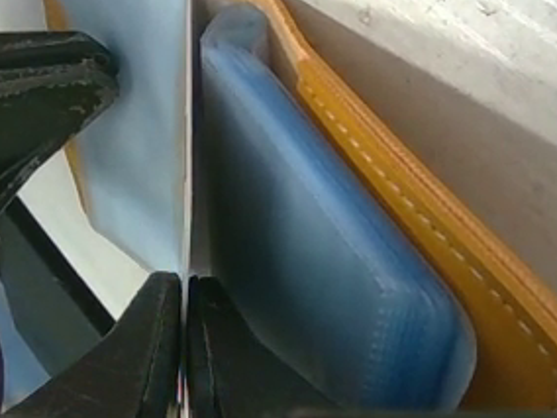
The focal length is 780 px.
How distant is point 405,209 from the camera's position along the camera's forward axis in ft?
0.334

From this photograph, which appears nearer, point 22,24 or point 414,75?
point 414,75

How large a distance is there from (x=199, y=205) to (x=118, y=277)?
0.405 ft

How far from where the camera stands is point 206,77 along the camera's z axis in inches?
4.85

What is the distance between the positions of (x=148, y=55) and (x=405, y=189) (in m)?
0.074

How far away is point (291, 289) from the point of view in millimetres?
118

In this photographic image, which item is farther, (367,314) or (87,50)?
(87,50)

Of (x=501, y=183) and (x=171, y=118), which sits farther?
(x=171, y=118)

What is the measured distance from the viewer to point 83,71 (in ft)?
0.526

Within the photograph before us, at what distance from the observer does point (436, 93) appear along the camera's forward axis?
10.6cm

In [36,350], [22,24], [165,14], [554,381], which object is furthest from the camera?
[36,350]

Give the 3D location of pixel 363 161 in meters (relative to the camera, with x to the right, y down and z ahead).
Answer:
(0.011, -0.006, 0.105)

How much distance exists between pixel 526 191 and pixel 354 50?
32 mm

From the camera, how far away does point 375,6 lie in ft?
0.349

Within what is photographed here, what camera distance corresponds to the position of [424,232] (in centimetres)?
10.1

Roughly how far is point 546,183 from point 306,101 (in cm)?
3.5

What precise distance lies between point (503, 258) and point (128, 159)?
107 millimetres

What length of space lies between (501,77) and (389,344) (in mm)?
35

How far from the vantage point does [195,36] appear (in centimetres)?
14.0

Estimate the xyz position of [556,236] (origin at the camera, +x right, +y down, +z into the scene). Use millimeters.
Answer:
(35, 3, 103)

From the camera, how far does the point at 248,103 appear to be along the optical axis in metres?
0.114

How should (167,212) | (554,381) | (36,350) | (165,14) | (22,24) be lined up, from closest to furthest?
(554,381), (165,14), (167,212), (22,24), (36,350)

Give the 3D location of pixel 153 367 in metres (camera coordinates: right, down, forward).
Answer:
(-0.016, 0.020, 0.095)
